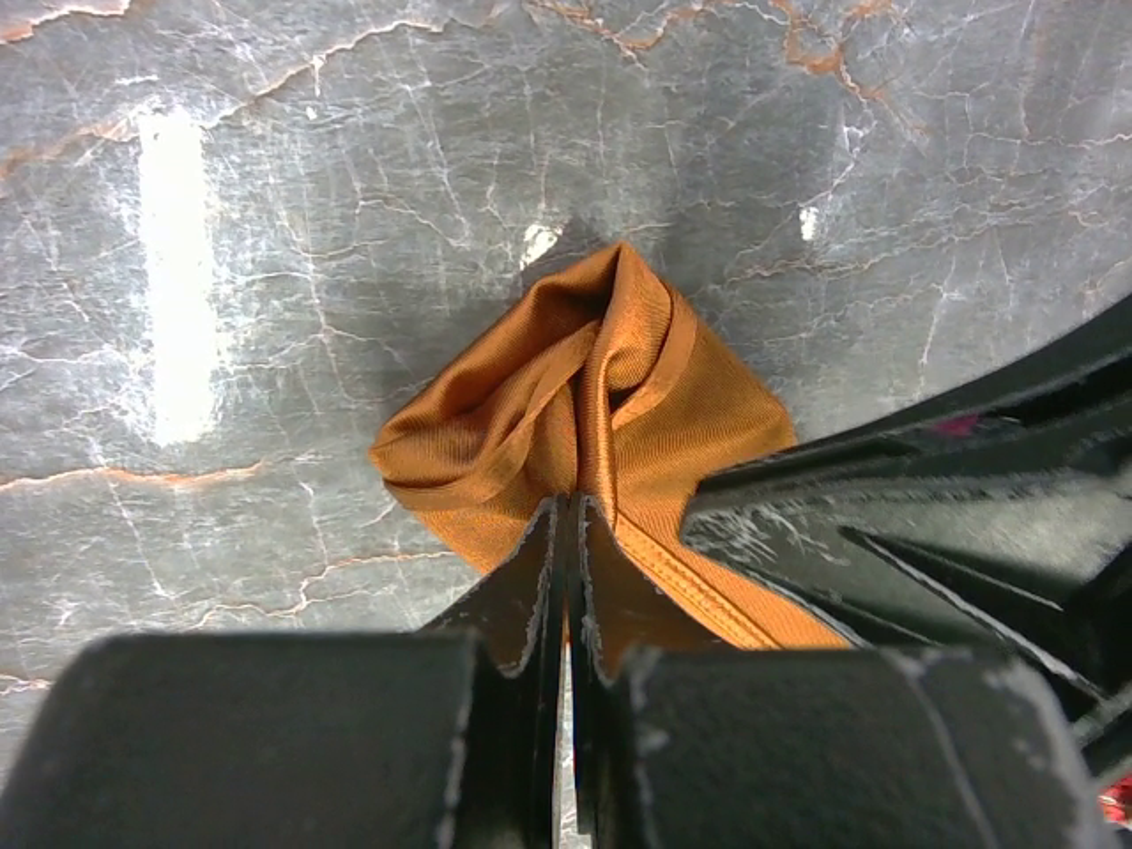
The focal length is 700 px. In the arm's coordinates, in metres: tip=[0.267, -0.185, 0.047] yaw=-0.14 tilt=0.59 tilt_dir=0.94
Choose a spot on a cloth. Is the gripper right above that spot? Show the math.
Cloth: pixel (598, 390)
Going straight down, the gripper lands at: (525, 447)
Error right in the picture ≈ 0.009 m
Error up in the picture ≈ 0.025 m
Picture right, in the arm's axes = (cos(yaw), sin(yaw)) = (cos(-0.14), sin(-0.14)) = (0.990, -0.140)
Picture up, in the arm's axes = (-sin(yaw), cos(yaw)) = (0.140, 0.990)
Move = error right × picture right + error up × picture up = 0.009 × (0.990, -0.140) + 0.025 × (0.140, 0.990) = (0.012, 0.023) m
Target = tip + move = (0.267, -0.185) + (0.012, 0.023) = (0.279, -0.162) m
Distance to move = √(0.012² + 0.023²) = 0.026 m
Lined up (within 0.02 m)? 0.026 ≥ 0.02, so no
